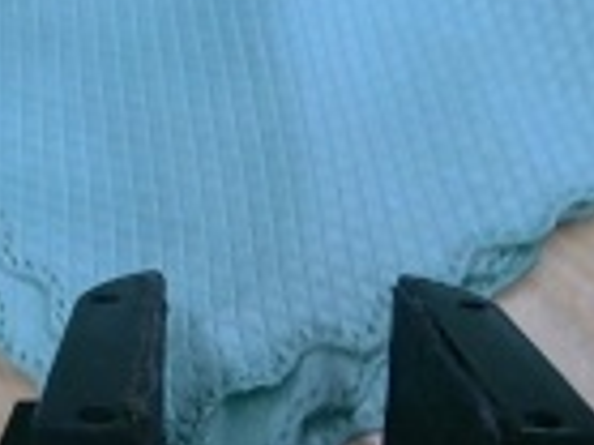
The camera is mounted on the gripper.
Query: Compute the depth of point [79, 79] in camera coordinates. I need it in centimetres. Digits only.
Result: 14.0
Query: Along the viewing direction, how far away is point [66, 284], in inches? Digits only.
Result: 4.3
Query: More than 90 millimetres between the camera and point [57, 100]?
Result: Yes.
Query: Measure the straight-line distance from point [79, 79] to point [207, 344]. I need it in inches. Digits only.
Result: 2.2
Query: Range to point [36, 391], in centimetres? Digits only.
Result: 11.2
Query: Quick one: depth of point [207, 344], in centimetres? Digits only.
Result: 10.3
